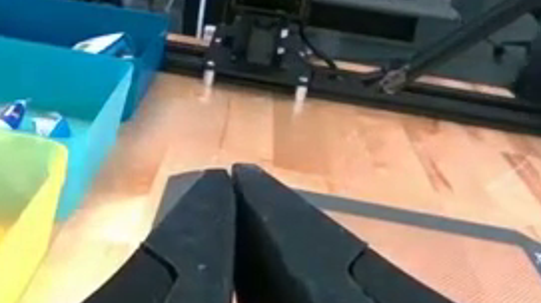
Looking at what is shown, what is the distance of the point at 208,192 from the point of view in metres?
0.094

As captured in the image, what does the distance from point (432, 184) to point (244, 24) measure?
0.278 m

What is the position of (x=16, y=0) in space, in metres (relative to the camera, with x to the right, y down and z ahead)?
(-0.296, -0.175, 0.709)

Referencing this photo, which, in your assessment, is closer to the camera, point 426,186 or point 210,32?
point 426,186

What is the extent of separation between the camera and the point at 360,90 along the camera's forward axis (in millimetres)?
769

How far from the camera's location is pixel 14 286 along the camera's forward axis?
32.9cm

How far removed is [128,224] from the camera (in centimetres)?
44.0

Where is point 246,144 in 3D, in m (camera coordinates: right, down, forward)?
(-0.024, -0.007, 0.603)

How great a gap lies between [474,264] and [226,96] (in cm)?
31.8

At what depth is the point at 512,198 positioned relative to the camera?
61.0 centimetres

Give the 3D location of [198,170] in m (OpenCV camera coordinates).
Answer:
(-0.061, 0.015, 0.535)

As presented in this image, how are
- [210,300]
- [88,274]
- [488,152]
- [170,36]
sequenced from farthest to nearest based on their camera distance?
[170,36] > [488,152] > [88,274] > [210,300]

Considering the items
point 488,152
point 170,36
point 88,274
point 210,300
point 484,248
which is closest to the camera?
point 210,300

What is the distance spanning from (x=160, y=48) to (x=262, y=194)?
64.1cm

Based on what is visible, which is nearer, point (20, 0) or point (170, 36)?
point (20, 0)

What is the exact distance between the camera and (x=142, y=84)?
626 mm

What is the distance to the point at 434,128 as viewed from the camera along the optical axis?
744mm

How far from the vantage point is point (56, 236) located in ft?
1.336

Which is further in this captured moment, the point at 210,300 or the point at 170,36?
the point at 170,36

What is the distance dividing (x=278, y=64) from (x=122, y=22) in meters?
0.187

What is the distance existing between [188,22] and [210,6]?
0.046 m

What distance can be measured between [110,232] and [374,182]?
0.252 metres

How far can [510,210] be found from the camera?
1.928 feet
